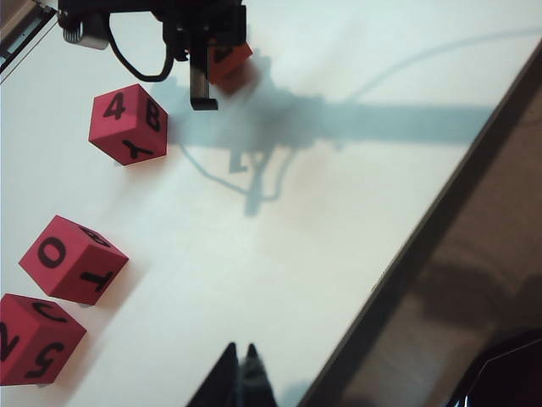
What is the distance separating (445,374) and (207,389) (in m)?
0.97

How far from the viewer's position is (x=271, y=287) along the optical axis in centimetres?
30.2

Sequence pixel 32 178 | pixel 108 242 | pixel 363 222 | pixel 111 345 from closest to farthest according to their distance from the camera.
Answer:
pixel 363 222, pixel 111 345, pixel 108 242, pixel 32 178

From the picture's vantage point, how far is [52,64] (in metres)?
0.50

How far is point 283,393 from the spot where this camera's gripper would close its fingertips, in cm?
20.1

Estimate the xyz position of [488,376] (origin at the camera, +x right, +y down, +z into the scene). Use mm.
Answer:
(427, 349, 785)

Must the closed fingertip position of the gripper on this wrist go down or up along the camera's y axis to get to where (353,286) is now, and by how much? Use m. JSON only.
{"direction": "down", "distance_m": 0.022}

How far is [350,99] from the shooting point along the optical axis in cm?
34.6

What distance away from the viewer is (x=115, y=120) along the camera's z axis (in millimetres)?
352

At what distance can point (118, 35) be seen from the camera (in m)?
0.48

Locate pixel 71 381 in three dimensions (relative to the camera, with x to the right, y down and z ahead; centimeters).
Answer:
(-17.3, 14.8, 32.3)

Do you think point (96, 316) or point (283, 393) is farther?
point (96, 316)

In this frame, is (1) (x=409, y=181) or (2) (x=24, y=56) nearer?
(1) (x=409, y=181)

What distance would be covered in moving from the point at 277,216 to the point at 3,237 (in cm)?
30.3

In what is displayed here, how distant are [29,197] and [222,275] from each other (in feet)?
0.83

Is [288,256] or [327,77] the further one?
[327,77]

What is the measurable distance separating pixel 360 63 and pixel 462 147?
4.91 inches

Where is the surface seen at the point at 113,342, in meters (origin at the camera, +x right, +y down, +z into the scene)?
(-0.138, 0.116, 0.325)

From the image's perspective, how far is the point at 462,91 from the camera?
31.7 cm

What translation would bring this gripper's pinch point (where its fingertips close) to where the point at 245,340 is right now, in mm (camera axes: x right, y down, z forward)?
(-16, 65, 198)

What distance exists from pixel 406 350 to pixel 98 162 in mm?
823

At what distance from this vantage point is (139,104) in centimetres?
35.6

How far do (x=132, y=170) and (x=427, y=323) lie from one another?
0.82 meters

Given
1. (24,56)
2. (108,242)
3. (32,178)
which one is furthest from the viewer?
(24,56)

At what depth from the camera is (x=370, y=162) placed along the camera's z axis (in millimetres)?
317

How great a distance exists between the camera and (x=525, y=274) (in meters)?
0.92

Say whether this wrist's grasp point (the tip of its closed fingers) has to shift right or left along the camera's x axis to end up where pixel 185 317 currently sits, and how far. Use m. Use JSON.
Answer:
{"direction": "left", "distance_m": 0.066}
